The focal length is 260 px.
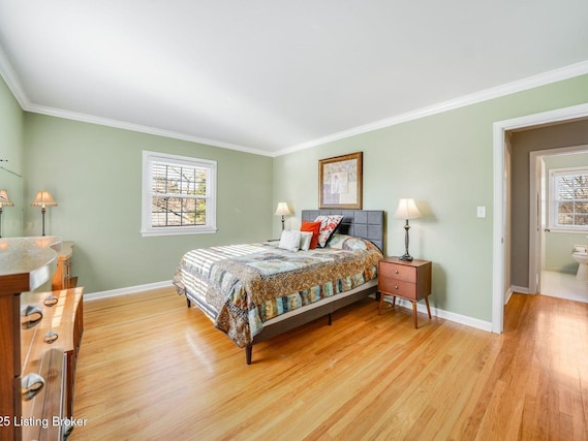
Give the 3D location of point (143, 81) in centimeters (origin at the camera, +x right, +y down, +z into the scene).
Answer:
(-144, -134, 255)

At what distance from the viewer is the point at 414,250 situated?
3.21m

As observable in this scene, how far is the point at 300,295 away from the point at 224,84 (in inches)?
85.4

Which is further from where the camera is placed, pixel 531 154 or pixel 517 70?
pixel 531 154

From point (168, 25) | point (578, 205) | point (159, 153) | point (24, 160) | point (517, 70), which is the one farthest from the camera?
point (578, 205)

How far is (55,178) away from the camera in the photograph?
132 inches

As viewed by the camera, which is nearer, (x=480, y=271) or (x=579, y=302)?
(x=480, y=271)

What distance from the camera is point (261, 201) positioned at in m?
5.31

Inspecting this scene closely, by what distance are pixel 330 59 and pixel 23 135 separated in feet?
11.9

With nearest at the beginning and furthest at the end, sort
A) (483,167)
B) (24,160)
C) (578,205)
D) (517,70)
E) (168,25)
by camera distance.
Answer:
1. (168,25)
2. (517,70)
3. (483,167)
4. (24,160)
5. (578,205)

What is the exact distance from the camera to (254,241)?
17.1 feet

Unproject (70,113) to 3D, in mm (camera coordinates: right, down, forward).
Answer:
(-2839, -1369, 3413)

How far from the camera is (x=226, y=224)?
15.8 feet

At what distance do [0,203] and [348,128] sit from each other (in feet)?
12.7

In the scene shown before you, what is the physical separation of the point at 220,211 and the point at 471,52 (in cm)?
402

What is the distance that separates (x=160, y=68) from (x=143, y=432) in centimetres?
267

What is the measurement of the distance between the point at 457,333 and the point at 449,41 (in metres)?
2.61

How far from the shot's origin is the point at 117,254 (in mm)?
3755

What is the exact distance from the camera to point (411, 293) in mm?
2691

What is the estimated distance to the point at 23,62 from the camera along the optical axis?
7.59ft

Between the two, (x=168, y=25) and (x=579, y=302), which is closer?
(x=168, y=25)

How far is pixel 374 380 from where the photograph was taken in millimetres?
1877

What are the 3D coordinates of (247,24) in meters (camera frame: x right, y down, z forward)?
(-0.31, -1.33, 1.77)
